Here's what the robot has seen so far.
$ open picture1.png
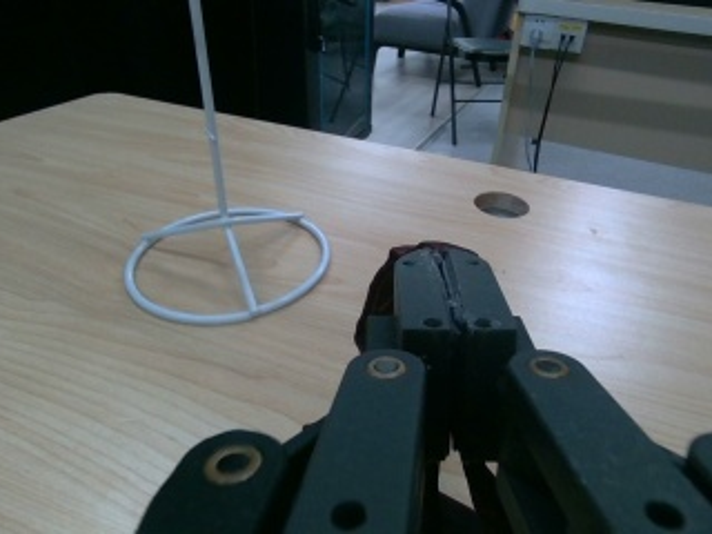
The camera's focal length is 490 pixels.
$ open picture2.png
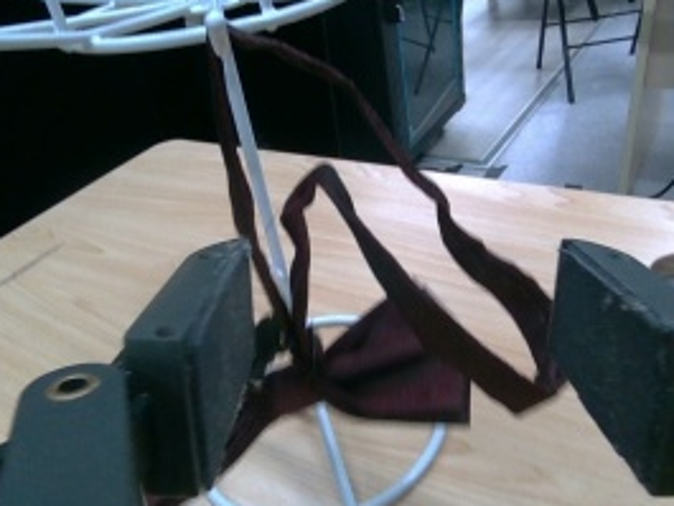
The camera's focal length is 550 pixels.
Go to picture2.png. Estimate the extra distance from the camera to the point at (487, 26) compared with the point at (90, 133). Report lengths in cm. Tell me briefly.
Something like 196.7 centimetres.
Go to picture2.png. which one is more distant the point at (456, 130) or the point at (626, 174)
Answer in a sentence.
That's the point at (456, 130).
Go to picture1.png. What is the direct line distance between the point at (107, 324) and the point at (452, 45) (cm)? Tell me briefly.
About 234.5 centimetres apart.
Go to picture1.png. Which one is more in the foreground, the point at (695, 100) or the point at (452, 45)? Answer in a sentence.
It looks like the point at (695, 100) is nearer.
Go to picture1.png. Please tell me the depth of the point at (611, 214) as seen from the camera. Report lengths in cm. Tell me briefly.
Close to 40.9 centimetres.
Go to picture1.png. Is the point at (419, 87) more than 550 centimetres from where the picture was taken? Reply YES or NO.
NO
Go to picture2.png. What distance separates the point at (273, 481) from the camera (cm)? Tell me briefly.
26.2 centimetres.
